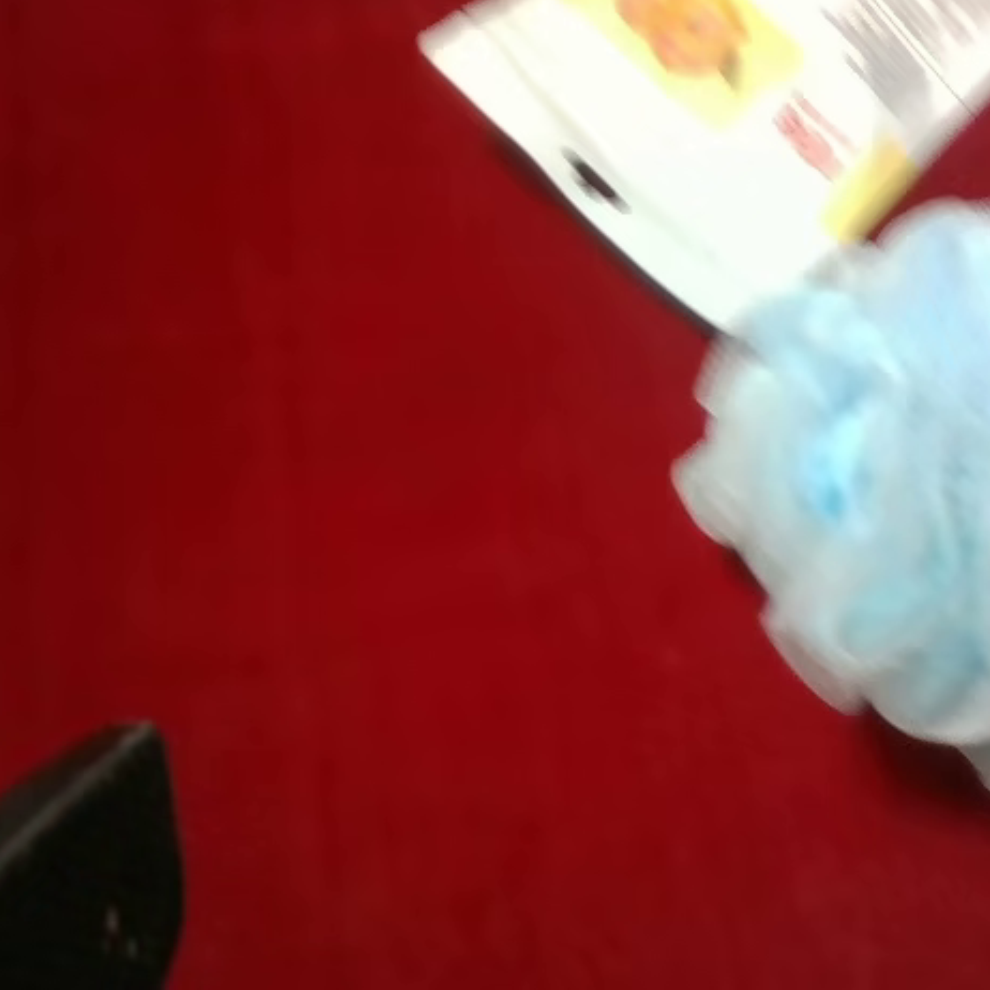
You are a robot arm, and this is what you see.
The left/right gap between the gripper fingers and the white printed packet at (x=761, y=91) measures 3.7 cm right.
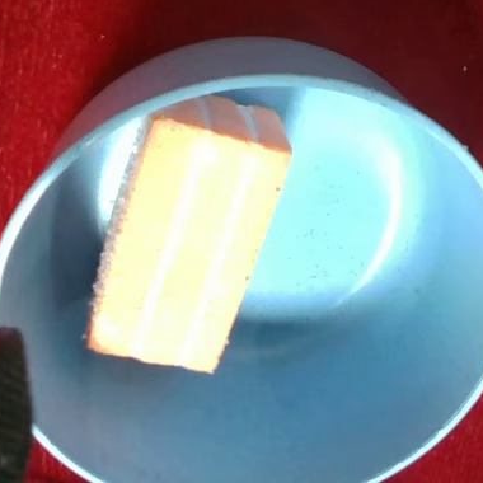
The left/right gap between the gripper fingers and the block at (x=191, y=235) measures 2.7 cm left.
